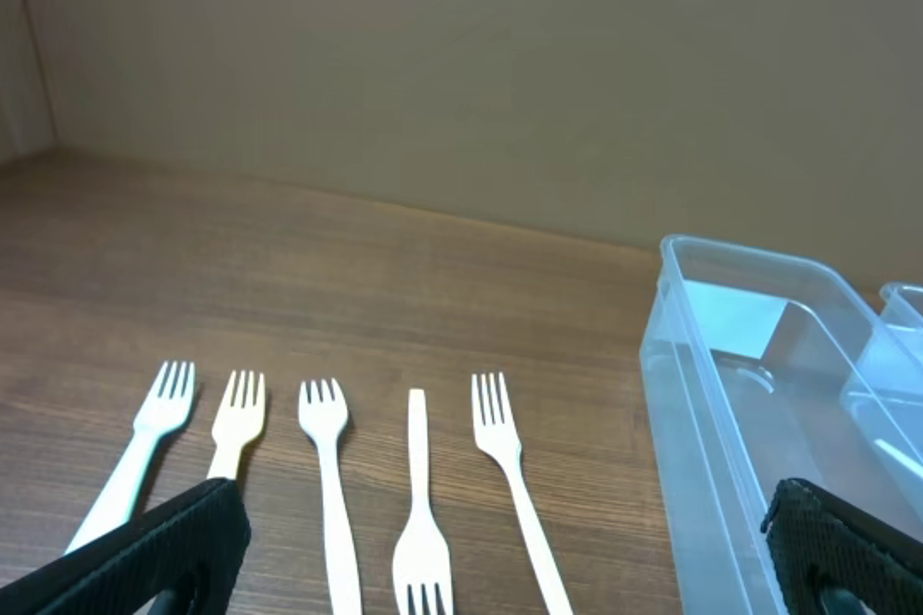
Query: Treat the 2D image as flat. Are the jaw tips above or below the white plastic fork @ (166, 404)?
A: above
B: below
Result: B
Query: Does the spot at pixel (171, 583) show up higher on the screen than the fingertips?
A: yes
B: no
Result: B
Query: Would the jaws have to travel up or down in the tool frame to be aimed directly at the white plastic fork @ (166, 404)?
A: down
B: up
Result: A
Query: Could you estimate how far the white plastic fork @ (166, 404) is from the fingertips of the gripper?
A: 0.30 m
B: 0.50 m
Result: A
